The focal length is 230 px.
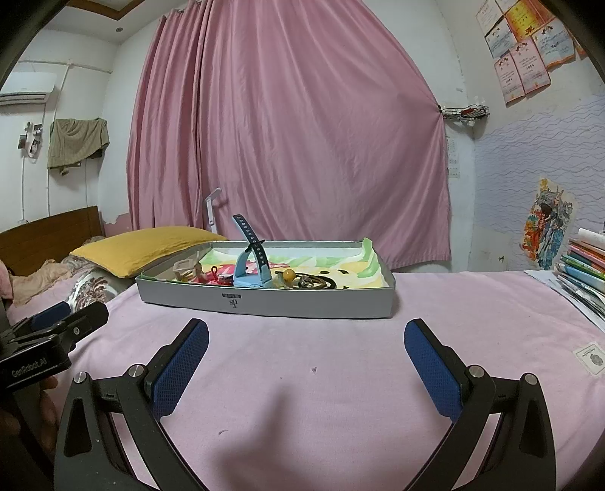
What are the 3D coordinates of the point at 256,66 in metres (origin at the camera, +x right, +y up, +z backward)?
(-0.324, 1.293, -1.182)

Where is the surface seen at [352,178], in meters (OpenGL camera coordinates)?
(0.280, 0.439, -1.273)

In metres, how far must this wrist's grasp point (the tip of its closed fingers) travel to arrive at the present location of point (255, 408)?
0.080

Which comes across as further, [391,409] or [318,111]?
[318,111]

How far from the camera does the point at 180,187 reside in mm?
1498

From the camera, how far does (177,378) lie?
0.071 meters

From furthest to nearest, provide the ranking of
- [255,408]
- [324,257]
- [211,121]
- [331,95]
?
[211,121] > [331,95] > [324,257] > [255,408]

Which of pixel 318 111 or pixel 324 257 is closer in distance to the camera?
pixel 324 257

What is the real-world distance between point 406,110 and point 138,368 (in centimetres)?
152.2

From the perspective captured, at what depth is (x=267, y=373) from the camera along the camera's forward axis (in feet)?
0.562

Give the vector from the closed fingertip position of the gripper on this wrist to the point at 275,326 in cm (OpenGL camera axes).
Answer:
(-3.2, -4.0, -11.1)

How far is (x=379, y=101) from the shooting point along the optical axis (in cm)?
110.3

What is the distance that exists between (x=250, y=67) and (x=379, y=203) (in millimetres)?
1276

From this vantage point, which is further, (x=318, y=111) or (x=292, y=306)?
(x=318, y=111)

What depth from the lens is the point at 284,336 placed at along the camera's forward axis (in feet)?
0.729

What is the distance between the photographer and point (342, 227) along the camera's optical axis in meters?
1.373

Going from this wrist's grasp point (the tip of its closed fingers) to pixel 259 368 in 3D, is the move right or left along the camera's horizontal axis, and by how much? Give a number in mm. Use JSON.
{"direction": "left", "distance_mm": 39}

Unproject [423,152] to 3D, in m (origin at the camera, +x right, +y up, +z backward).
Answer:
(0.716, 0.612, -1.163)

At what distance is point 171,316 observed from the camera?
0.820 feet

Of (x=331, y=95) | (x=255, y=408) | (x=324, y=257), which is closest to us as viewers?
(x=255, y=408)

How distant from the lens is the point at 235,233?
153.6 centimetres

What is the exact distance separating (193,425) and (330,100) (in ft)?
4.891

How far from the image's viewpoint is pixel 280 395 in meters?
0.148

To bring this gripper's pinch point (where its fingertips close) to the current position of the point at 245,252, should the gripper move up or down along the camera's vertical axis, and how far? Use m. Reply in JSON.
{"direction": "up", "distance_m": 0.039}

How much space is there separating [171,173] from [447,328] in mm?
1867

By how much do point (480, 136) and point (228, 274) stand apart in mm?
1571

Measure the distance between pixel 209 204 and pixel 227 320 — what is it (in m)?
1.406
